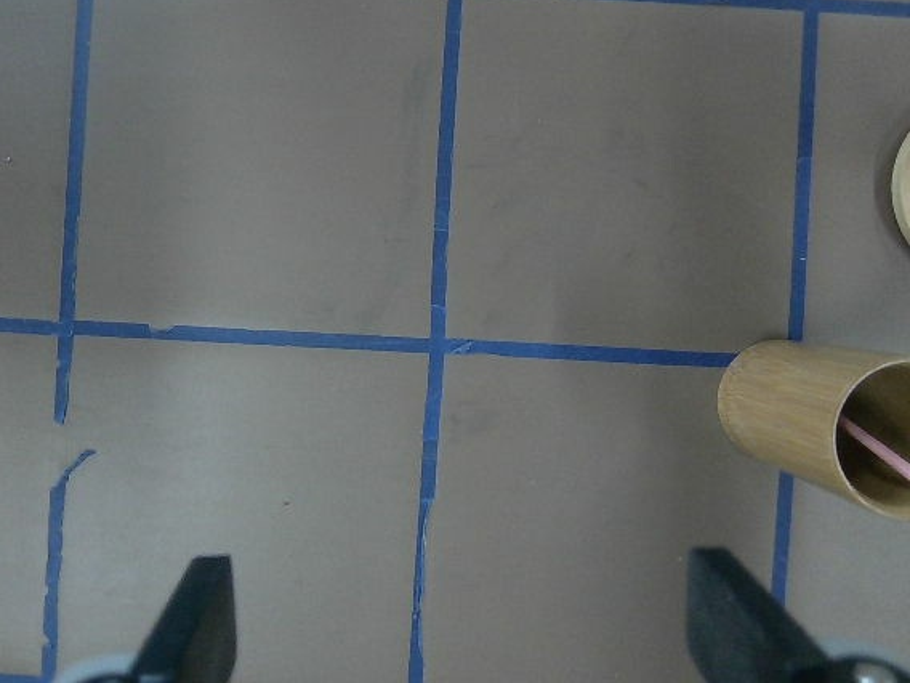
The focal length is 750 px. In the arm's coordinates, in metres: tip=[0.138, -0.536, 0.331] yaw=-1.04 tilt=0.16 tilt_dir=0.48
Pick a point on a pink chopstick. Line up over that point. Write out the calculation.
Pink chopstick: at (872, 443)
Where the gripper would land: (417, 411)
Offset right in the picture: about 0.243 m
Offset up in the picture: about -0.013 m
Picture right, in the arm's axes = (cos(yaw), sin(yaw)) = (cos(-1.04), sin(-1.04)) = (0.506, -0.862)
Picture up, in the arm's axes = (-sin(yaw), cos(yaw)) = (0.862, 0.506)
Move = offset right * picture right + offset up * picture up = 0.243 * (0.506, -0.862) + (-0.013) * (0.862, 0.506) = (0.112, -0.216) m
New position = tip + move = (0.138, -0.536) + (0.112, -0.216) = (0.250, -0.752) m
Distance to move = sqrt(0.112^2 + (-0.216)^2) = 0.243 m
Lined up before the move (within 0.02 m)? 0.243 >= 0.02, so no
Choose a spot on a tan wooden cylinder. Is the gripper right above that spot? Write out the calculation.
Tan wooden cylinder: at (784, 393)
Where the gripper would land: (417, 411)
Offset right in the picture: about 0.202 m
Offset up in the picture: about 0.014 m
Picture right, in the arm's axes = (cos(yaw), sin(yaw)) = (cos(-1.04), sin(-1.04)) = (0.506, -0.862)
Picture up, in the arm's axes = (-sin(yaw), cos(yaw)) = (0.862, 0.506)
Move = offset right * picture right + offset up * picture up = 0.202 * (0.506, -0.862) + 0.014 * (0.862, 0.506) = (0.114, -0.167) m
New position = tip + move = (0.138, -0.536) + (0.114, -0.167) = (0.252, -0.703) m
Distance to move = sqrt(0.114^2 + (-0.167)^2) = 0.202 m
Lined up (within 0.02 m)? 0.202 >= 0.02, so no
